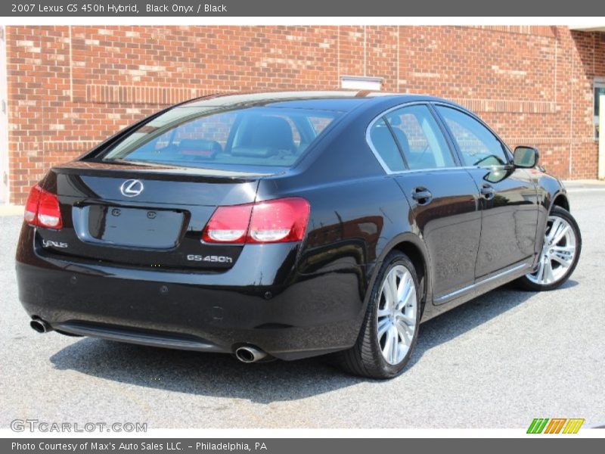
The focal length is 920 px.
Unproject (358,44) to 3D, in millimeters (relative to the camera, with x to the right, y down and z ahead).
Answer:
(1066, -3504, 17562)

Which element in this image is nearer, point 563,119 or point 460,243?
point 460,243

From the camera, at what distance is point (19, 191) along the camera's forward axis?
44.8 feet

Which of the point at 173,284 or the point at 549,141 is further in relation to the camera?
the point at 549,141

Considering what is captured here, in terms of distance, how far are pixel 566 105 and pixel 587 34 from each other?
1.93 metres

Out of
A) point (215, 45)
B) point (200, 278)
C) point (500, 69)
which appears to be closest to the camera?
point (200, 278)

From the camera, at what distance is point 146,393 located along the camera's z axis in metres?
4.56

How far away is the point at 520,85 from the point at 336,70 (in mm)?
5789

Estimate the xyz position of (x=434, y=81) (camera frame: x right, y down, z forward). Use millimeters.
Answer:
(2743, -3026, 19031)

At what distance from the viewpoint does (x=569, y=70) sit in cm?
2214

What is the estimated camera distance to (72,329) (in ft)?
15.1

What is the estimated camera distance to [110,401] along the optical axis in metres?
4.43

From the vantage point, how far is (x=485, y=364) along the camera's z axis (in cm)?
523

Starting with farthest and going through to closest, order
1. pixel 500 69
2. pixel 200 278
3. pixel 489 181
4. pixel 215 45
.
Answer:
1. pixel 500 69
2. pixel 215 45
3. pixel 489 181
4. pixel 200 278

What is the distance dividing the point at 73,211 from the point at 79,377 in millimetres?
932

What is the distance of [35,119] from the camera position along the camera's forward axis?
13.7 m

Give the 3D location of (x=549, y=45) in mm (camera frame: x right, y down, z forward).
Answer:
(5811, -4281, 21547)

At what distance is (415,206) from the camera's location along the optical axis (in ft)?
16.8

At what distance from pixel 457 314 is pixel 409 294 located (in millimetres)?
1650

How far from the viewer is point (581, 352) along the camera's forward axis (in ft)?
18.1

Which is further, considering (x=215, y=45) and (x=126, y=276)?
(x=215, y=45)

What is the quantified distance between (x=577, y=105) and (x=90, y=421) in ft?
66.6

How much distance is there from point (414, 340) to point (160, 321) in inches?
60.9
